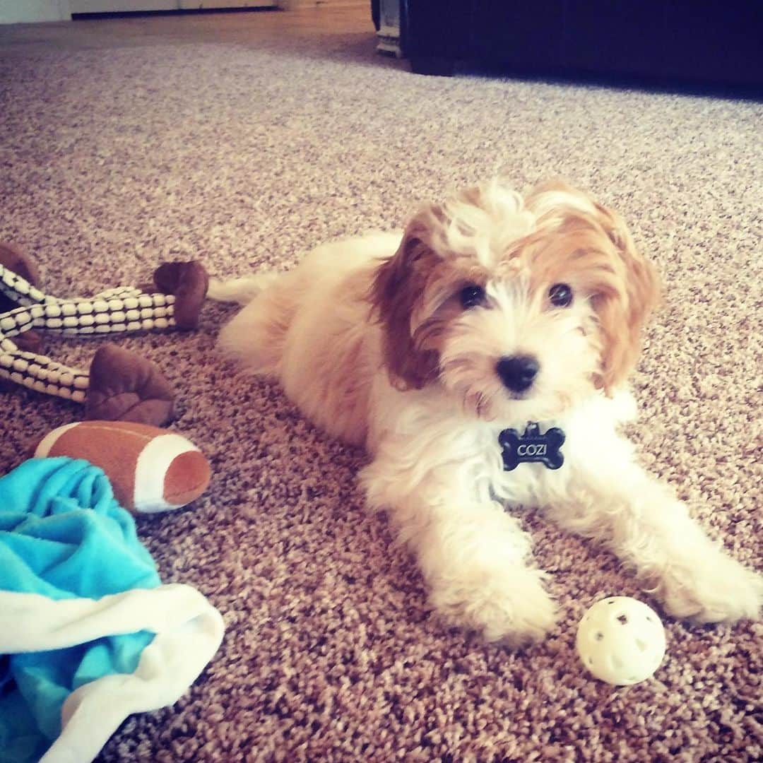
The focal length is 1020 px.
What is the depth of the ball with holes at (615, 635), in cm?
50.4
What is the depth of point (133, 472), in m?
0.617
